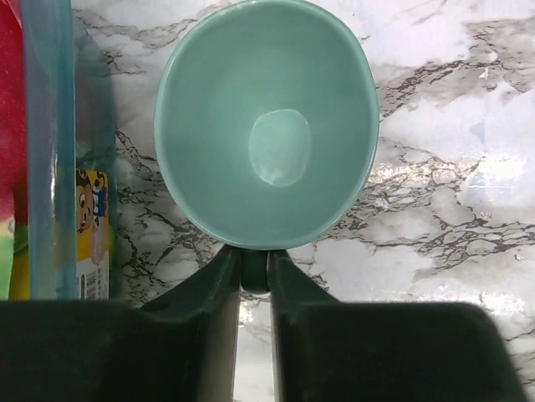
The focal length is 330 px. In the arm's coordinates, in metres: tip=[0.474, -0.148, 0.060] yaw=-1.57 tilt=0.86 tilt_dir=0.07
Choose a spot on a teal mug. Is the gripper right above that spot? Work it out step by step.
Teal mug: at (266, 116)
Going straight down, the gripper lands at: (255, 246)
Error right in the picture ≈ 0.003 m
Error up in the picture ≈ 0.063 m
Picture right, in the arm's axes = (cos(yaw), sin(yaw)) = (cos(-1.57), sin(-1.57)) = (0.001, -1.000)
Picture up, in the arm's axes = (-sin(yaw), cos(yaw)) = (1.000, 0.001)
Move = error right * picture right + error up * picture up = 0.003 * (0.001, -1.000) + 0.063 * (1.000, 0.001) = (0.063, -0.003) m
Goal = tip + move = (0.474, -0.148) + (0.063, -0.003) = (0.537, -0.151) m
Length of the move = sqrt(0.063^2 + (-0.003)^2) = 0.063 m
Lined up (within 0.02 m)? 0.063 >= 0.02, so no
